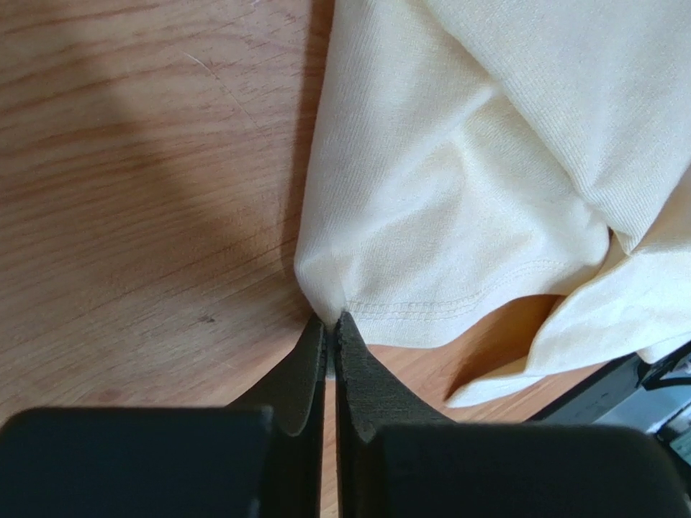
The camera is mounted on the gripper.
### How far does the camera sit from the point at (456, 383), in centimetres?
24.4 cm

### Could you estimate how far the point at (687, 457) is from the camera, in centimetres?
339.3 cm

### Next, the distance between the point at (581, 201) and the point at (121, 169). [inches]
5.7 in

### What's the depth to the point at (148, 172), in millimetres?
93 mm

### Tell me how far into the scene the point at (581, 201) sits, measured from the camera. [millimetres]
163 mm

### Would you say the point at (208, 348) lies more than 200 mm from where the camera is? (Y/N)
N

